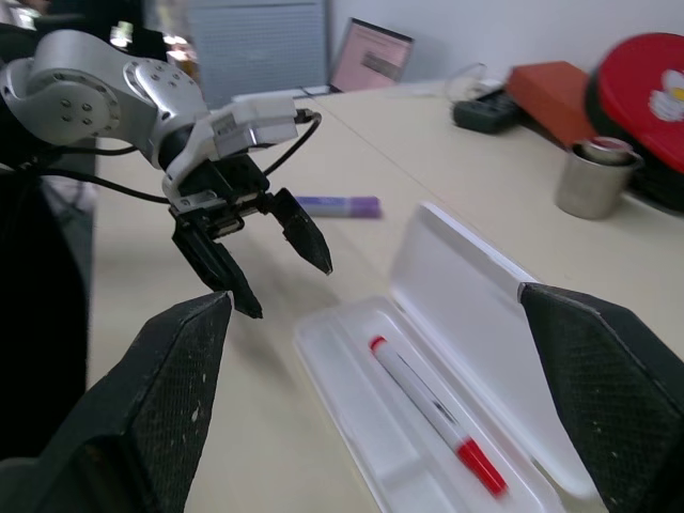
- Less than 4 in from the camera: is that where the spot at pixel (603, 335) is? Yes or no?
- yes
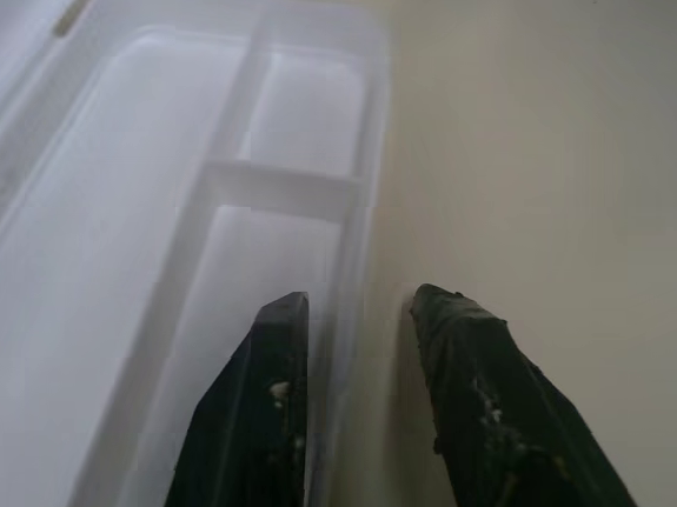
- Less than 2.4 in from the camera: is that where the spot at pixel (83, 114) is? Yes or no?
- no
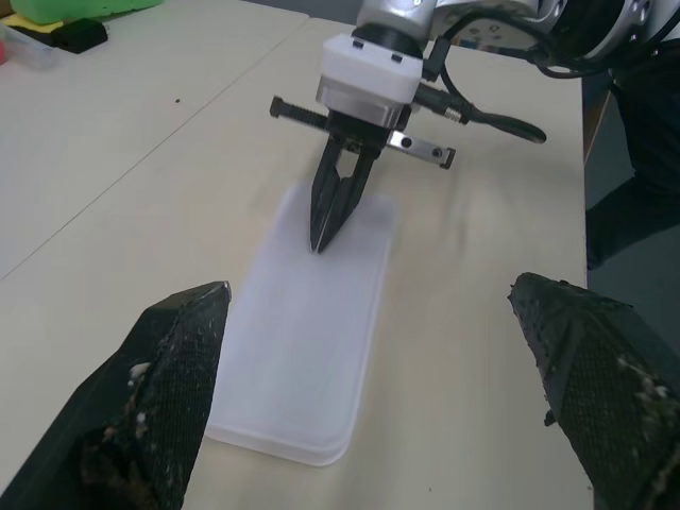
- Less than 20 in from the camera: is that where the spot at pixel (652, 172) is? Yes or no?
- no
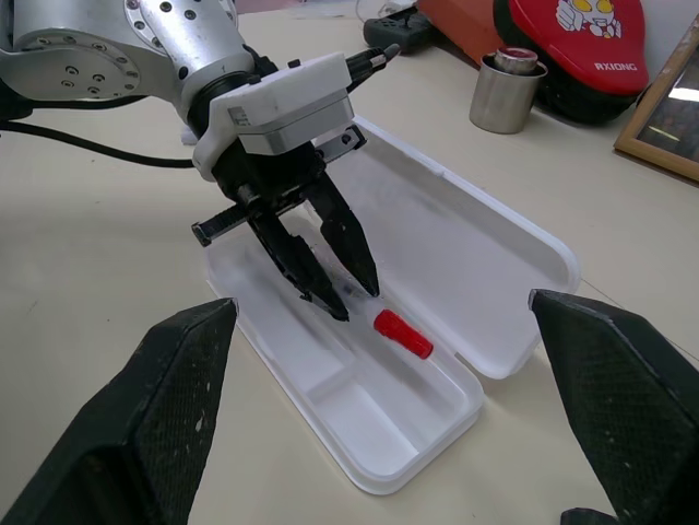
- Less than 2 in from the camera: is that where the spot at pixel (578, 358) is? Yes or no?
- no
